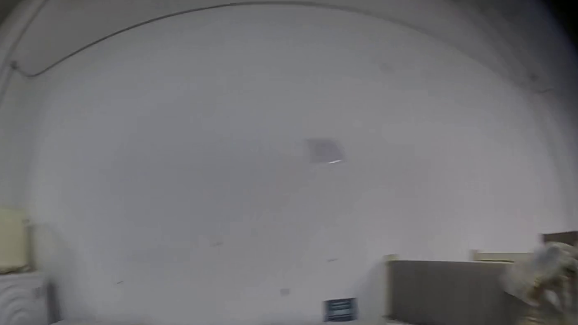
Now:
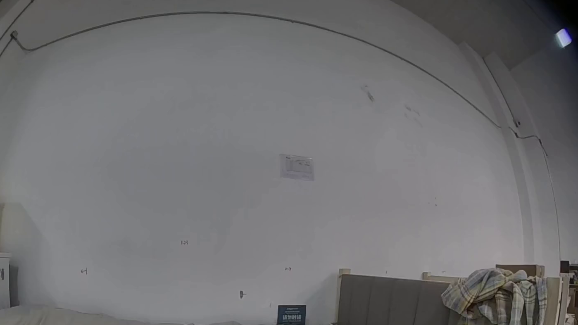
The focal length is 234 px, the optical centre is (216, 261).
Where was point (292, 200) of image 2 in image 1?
[328, 185]
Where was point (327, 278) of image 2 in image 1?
[372, 266]
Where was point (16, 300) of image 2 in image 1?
[57, 316]
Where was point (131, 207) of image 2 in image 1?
[160, 213]
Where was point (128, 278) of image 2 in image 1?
[165, 285]
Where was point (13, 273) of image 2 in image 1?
[51, 290]
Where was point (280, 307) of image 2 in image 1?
[326, 303]
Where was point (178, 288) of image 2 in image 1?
[218, 291]
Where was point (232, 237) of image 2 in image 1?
[269, 232]
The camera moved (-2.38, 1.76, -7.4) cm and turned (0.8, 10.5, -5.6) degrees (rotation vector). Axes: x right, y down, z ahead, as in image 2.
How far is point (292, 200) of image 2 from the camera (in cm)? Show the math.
Match in image 1: (328, 185)
Lens distortion: too large to triangulate
Depth by eye ≈ 133.3 cm
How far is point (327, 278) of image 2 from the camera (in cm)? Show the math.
Match in image 1: (372, 266)
Lens distortion: too large to triangulate
Depth by eye ≈ 132.0 cm
